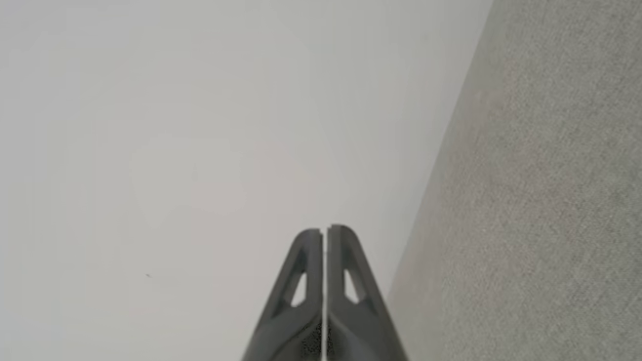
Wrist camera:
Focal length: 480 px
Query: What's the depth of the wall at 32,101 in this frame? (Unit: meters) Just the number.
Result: 0.527
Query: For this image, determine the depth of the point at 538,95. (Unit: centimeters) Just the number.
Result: 26.8
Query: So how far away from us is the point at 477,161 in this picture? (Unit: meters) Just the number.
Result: 0.338
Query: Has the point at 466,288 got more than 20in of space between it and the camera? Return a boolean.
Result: False
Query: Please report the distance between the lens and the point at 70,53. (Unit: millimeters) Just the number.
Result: 505
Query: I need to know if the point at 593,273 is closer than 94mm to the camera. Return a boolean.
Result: False
